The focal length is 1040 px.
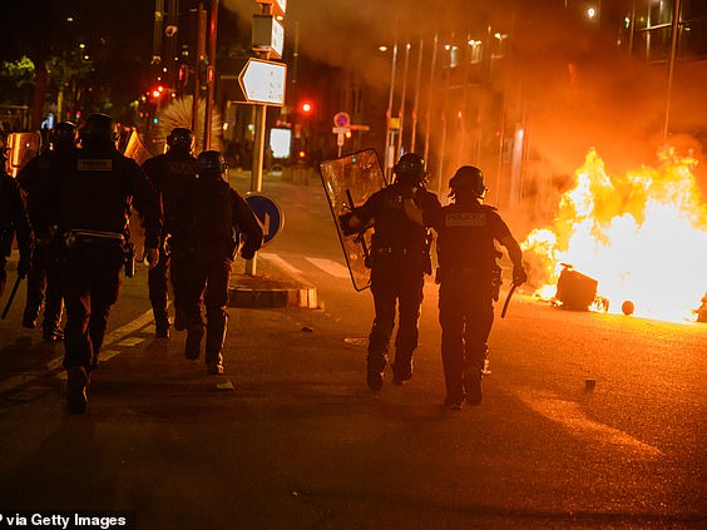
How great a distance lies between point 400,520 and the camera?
4431 mm

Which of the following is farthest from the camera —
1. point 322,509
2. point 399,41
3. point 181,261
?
point 399,41

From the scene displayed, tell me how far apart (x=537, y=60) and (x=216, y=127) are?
7.62 m

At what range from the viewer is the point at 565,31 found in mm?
23304

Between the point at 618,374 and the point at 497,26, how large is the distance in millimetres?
18089

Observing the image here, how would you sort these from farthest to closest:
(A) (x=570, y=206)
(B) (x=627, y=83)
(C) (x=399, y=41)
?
(C) (x=399, y=41)
(B) (x=627, y=83)
(A) (x=570, y=206)

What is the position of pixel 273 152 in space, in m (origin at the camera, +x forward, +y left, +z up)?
(59.54, 4.56, 6.46)

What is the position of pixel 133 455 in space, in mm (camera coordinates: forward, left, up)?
(5171, 1094, -948)

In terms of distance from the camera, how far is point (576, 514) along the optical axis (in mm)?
4696

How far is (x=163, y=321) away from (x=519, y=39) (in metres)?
16.9

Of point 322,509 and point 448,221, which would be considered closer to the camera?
point 322,509

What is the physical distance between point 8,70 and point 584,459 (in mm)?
52529

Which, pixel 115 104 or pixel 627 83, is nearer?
pixel 627 83

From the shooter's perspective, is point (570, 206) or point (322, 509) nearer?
point (322, 509)

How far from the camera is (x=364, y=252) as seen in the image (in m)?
8.43

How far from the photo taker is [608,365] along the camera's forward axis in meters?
8.97

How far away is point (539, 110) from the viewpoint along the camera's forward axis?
23896 millimetres

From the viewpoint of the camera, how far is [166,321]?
886 cm

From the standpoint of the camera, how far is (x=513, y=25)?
79.4 ft

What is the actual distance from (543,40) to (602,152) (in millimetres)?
3028

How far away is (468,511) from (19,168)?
30.1ft

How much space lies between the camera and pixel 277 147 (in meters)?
59.4

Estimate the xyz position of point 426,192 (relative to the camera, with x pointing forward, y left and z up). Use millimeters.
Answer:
(7241, -510, 506)
